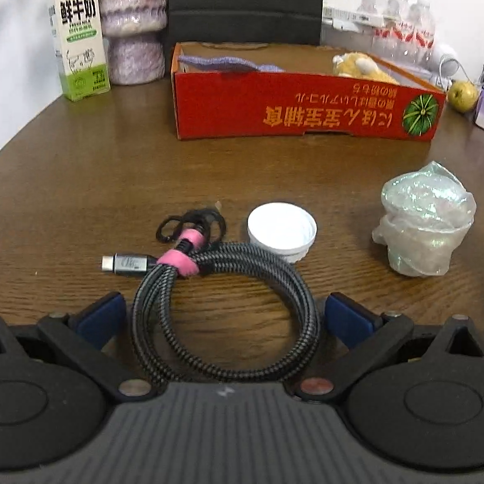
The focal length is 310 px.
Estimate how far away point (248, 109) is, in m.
0.29
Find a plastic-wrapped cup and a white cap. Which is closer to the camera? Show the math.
Plastic-wrapped cup: at (423, 220), depth ≈ 14.6 cm
White cap: at (282, 230), depth ≈ 18.1 cm
Comparison: 14.6 < 18.1
Answer: plastic-wrapped cup
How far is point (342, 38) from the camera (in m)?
0.47
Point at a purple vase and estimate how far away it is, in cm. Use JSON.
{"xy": [132, 18], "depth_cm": 41.0}
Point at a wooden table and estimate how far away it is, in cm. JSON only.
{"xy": [62, 193], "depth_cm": 24.3}
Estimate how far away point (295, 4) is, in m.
0.42
